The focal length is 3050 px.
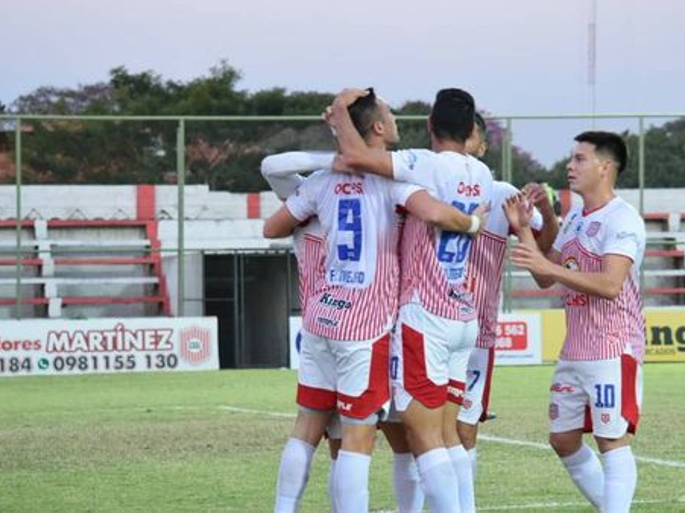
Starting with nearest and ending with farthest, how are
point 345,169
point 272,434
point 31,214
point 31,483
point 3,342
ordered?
point 345,169 → point 31,483 → point 272,434 → point 3,342 → point 31,214

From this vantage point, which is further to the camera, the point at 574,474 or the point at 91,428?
the point at 91,428

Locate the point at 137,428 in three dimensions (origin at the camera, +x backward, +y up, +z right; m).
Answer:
(-29.47, -1.67, -1.98)

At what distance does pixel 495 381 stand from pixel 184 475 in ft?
66.7

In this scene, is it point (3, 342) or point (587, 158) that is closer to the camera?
point (587, 158)

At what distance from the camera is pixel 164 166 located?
53.9m

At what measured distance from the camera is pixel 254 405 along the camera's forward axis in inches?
1383

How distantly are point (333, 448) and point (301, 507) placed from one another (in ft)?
10.6

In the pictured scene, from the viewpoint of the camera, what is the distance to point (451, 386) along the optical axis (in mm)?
15457

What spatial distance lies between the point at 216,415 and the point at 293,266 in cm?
2594

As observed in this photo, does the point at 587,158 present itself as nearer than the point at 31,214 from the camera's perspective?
Yes

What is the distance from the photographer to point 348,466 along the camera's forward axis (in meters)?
14.7

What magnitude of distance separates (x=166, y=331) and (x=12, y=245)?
760 centimetres

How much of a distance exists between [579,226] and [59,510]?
4.28m

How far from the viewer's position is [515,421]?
30158 millimetres

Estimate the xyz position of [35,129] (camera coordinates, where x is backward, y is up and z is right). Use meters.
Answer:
(-53.72, 2.23, -5.40)

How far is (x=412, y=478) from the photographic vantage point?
16.1m

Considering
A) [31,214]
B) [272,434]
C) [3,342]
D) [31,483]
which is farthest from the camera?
[31,214]

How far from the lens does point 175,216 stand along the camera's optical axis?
193 feet

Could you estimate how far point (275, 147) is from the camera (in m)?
54.6

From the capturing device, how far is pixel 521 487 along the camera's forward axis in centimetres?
2032

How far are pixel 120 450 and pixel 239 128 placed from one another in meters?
28.5

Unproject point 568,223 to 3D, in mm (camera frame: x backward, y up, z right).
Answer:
(-16699, 179, 1241)
